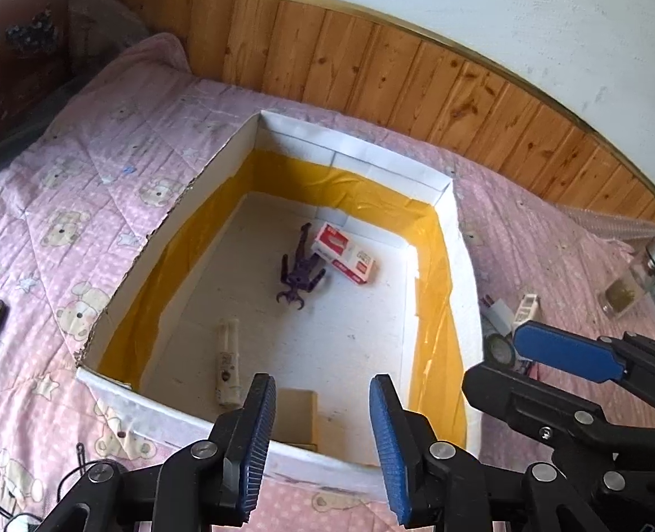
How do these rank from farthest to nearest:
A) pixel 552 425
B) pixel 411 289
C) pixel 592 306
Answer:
1. pixel 592 306
2. pixel 411 289
3. pixel 552 425

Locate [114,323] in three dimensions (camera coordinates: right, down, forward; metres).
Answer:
(-0.123, 0.031, 0.173)

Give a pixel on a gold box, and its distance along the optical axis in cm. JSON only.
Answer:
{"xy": [296, 417], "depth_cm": 22.3}

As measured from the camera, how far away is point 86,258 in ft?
0.993

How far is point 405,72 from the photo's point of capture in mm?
587

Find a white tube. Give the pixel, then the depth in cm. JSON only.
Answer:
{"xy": [227, 355], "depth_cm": 27.5}

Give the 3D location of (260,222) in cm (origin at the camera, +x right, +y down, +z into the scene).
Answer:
(-7.7, -5.0, 39.4)

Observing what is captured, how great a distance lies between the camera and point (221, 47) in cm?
58.5

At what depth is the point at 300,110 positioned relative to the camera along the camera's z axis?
0.624m

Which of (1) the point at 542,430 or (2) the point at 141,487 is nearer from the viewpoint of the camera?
(2) the point at 141,487

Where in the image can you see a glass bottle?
[634, 282]

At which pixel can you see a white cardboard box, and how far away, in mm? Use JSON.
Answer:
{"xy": [355, 160], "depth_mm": 361}

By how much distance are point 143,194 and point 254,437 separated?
38.8 centimetres

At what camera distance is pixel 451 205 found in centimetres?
33.3

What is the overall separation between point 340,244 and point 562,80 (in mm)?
604

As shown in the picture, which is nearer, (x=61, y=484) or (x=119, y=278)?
(x=61, y=484)

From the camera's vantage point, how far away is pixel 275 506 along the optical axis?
0.213 meters

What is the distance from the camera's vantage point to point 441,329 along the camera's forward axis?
27.9cm

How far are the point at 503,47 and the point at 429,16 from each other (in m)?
0.153

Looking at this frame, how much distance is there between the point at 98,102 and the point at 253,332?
51.5 cm

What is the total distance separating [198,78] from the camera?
627mm
